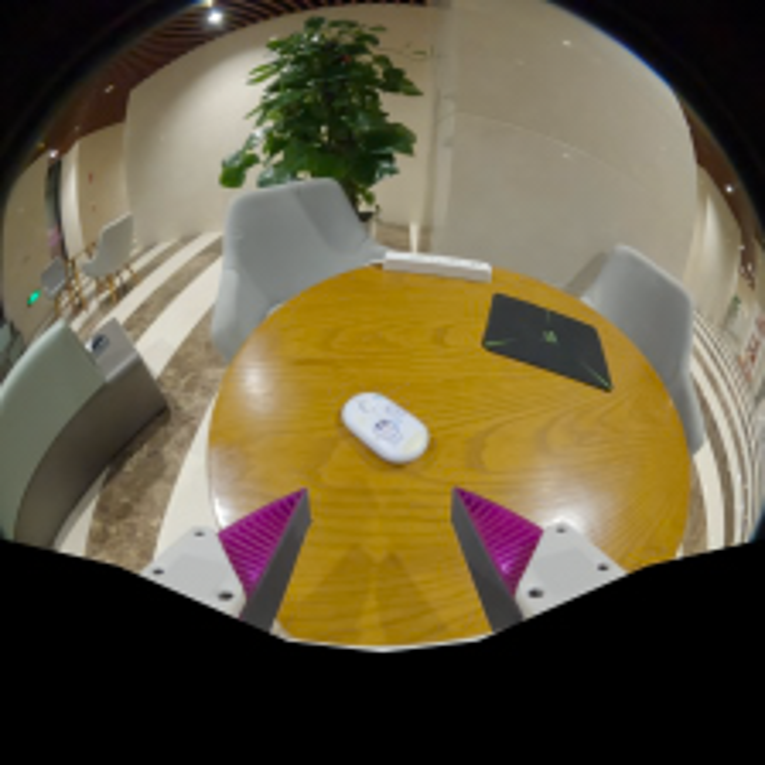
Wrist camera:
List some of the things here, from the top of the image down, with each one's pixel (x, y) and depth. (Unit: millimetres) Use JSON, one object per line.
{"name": "gray chair", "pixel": [281, 240], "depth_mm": 1009}
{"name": "white rectangular box", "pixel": [476, 271], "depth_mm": 596}
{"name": "black mouse pad", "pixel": [517, 329], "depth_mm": 487}
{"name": "white computer mouse", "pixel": [391, 432], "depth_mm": 306}

